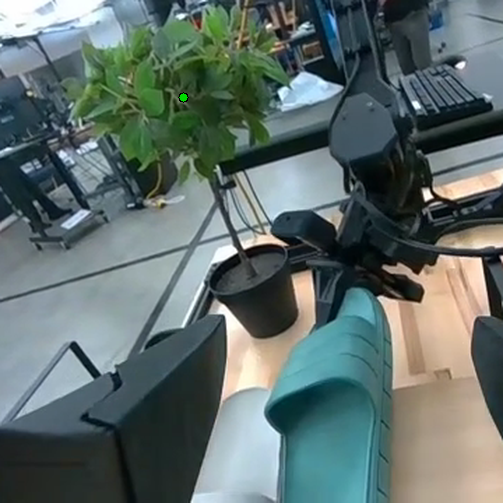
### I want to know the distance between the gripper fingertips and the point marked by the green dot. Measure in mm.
431

